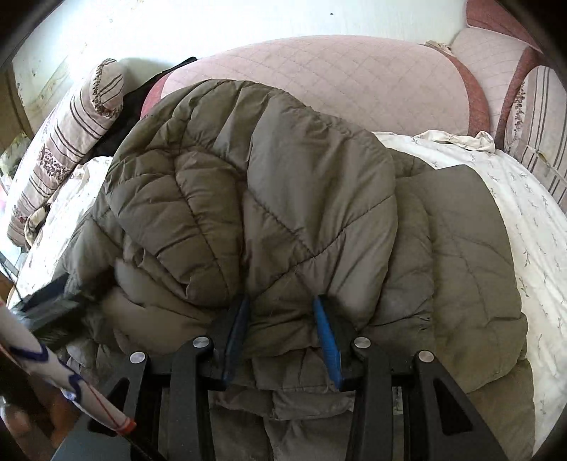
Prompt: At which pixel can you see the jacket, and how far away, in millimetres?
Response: (269, 199), 122 mm

